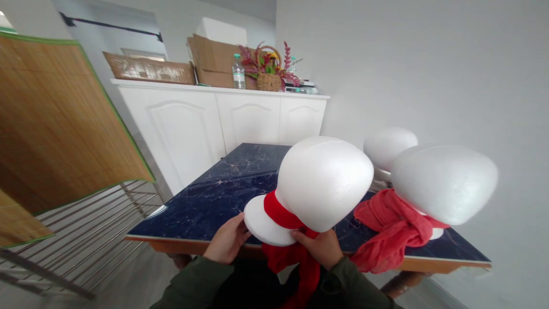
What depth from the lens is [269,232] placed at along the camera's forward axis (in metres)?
0.284

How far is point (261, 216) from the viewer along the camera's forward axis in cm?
29.9

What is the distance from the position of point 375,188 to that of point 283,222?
1.370 feet

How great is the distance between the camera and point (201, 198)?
1.601 ft

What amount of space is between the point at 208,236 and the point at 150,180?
0.898 meters

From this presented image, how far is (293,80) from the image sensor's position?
41.67 inches

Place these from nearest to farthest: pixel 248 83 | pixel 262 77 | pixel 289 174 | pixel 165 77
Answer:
pixel 289 174
pixel 165 77
pixel 262 77
pixel 248 83

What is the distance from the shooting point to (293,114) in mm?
1126

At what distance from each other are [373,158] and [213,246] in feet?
1.969

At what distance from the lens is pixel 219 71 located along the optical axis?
3.113 feet

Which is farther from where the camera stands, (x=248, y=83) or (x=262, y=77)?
(x=248, y=83)

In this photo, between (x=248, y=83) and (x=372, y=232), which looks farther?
(x=248, y=83)

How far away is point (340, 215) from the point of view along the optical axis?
23.7 centimetres

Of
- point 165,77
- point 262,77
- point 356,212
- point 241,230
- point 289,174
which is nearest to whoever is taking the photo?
point 289,174

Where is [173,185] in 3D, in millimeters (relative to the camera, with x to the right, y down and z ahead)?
(-710, 300, 1138)

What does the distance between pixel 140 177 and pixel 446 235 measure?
1417mm

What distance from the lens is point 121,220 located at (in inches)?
47.82

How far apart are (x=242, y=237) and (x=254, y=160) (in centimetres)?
48.8

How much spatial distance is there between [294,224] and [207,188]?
1.189ft

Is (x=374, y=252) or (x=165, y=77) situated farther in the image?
(x=165, y=77)

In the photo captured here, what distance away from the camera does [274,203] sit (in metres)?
0.318

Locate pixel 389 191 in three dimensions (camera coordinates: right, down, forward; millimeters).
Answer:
(326, 138, 392)

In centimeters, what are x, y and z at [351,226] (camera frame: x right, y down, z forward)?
(20.6, 25.5, 37.1)
